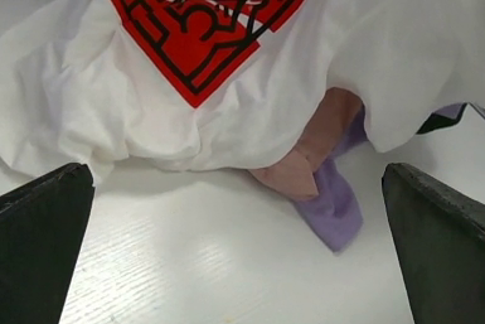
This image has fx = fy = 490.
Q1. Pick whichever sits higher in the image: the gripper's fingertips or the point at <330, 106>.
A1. In the image, the point at <330, 106> appears higher than the gripper's fingertips.

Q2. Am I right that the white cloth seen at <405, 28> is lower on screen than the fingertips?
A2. No.

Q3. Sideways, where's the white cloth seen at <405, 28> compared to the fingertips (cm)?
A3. Just about 16.1 centimeters right.

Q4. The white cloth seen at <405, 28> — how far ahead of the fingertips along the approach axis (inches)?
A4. It's 12.2 inches.

